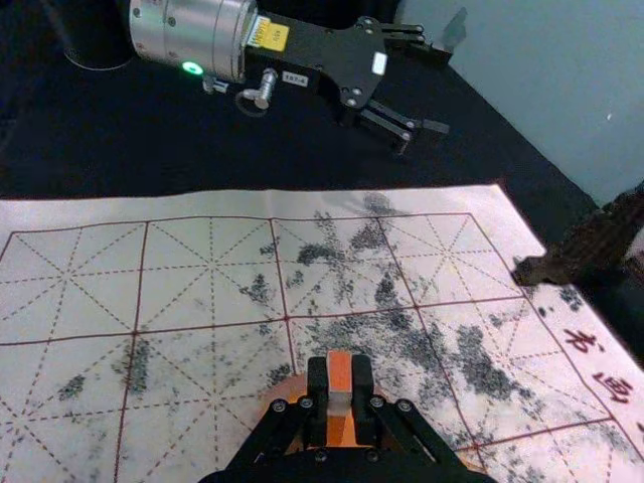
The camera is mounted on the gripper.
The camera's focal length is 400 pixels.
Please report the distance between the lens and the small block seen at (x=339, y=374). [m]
0.156 m.
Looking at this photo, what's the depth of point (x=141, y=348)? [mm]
247 mm.
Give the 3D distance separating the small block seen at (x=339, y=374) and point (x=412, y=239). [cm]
21.3 cm.
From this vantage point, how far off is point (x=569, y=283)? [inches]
12.9 in.
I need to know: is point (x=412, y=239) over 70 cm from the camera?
Nope.
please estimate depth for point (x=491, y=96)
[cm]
57.0 cm.
